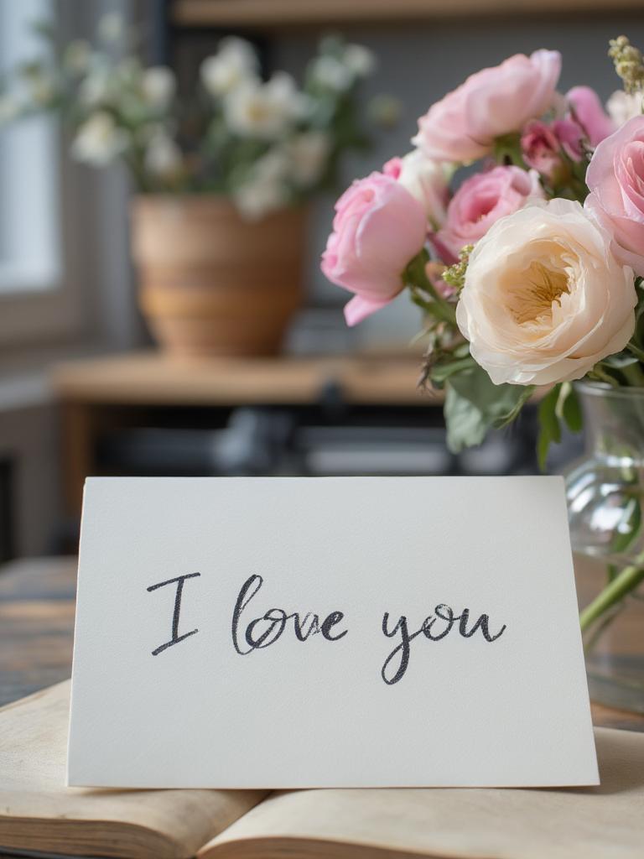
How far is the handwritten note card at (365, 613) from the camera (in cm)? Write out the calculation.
Opposite edges: (74, 636), (579, 630)
True span: about 17.6 cm
Apparent span = sqrt((579 - 74)^2 + (636 - 630)^2) = 505 px
Focal length: about 1890 px
Depth = focal length * true span / apparent span = 1890 * 17.6 / 505 = 65.9 cm
